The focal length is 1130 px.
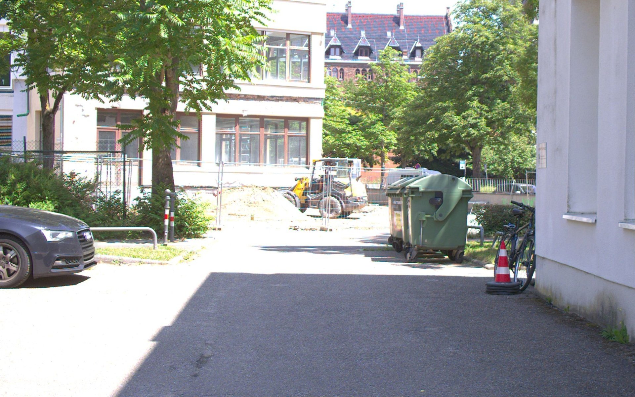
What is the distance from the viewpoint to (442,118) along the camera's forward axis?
64107 mm

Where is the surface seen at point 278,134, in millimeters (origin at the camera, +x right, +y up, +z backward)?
(-1817, 2958, -55882)

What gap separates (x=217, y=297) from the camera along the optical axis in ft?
43.1

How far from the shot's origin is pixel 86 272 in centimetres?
1390

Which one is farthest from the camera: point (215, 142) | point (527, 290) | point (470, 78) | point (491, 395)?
point (470, 78)

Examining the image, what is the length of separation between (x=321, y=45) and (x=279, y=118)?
163 inches

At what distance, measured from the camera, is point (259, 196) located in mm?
44658

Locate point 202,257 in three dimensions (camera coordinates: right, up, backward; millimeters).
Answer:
(-1877, -1049, -18907)

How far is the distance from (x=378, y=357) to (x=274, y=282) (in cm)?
566

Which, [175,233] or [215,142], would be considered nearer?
[175,233]

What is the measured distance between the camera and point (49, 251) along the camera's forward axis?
1355cm

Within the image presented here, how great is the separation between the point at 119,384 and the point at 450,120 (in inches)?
2245

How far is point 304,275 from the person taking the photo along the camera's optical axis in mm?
15913

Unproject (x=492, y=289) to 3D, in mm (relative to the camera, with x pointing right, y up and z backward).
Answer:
(2228, -1188, -14211)

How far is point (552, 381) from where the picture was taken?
802 centimetres

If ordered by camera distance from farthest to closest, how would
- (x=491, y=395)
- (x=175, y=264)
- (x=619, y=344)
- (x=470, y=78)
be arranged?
(x=470, y=78)
(x=175, y=264)
(x=619, y=344)
(x=491, y=395)

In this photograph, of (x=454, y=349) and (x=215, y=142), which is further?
(x=215, y=142)

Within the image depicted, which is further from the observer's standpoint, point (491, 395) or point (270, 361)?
point (270, 361)

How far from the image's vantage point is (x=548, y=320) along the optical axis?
449 inches

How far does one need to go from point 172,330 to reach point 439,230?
8591mm

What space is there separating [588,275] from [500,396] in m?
4.11

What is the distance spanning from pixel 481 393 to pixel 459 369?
903 mm

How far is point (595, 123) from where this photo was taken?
38.5 ft
